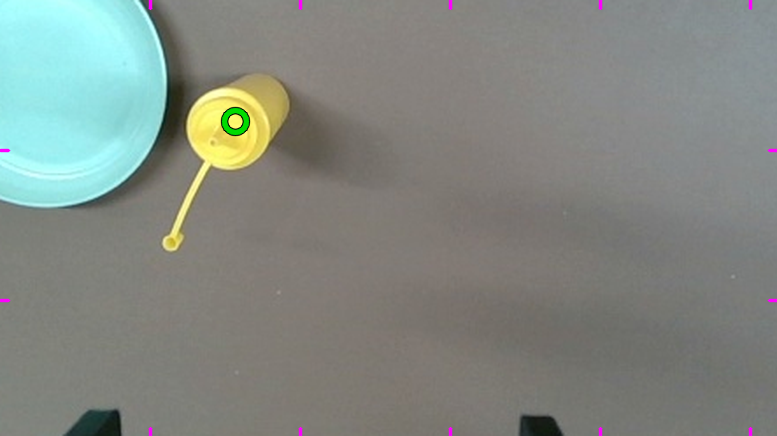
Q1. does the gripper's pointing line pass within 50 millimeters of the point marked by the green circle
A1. no

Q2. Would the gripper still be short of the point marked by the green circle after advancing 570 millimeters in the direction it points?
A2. no

